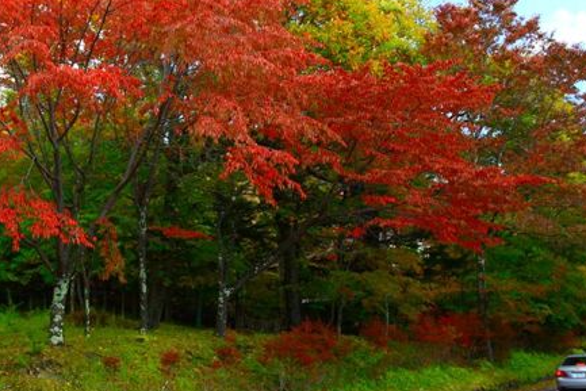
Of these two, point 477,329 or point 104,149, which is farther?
point 477,329

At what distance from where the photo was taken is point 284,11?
2009 centimetres

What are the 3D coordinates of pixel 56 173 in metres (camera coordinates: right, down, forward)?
(-5.42, -0.50, 16.66)

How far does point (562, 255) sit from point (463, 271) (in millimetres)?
4113

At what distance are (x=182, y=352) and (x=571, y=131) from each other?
65.7 feet

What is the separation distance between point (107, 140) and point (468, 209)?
1055 centimetres

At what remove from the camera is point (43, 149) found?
19.4 metres

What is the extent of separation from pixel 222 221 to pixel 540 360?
1870 cm

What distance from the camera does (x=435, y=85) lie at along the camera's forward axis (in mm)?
18969

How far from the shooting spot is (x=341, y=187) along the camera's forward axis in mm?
21544

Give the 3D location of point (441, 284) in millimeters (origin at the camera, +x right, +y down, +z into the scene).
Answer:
(5785, 3549, 31417)

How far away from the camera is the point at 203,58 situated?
15277 millimetres

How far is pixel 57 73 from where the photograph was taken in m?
13.6

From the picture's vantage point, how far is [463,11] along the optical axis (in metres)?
28.9

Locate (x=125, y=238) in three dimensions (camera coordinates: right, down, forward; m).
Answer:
(-5.35, 1.38, 23.53)

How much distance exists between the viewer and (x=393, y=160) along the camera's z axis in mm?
19866

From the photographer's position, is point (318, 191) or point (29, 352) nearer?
point (29, 352)

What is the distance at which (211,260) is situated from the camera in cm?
2456

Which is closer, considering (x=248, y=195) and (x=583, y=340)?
(x=248, y=195)

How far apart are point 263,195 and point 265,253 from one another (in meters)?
6.68

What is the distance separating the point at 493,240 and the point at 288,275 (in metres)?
6.81

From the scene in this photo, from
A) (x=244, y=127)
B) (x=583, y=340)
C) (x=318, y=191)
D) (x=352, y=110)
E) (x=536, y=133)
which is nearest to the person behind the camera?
(x=244, y=127)

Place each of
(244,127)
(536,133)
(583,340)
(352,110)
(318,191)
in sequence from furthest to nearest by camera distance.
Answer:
1. (583,340)
2. (536,133)
3. (318,191)
4. (352,110)
5. (244,127)
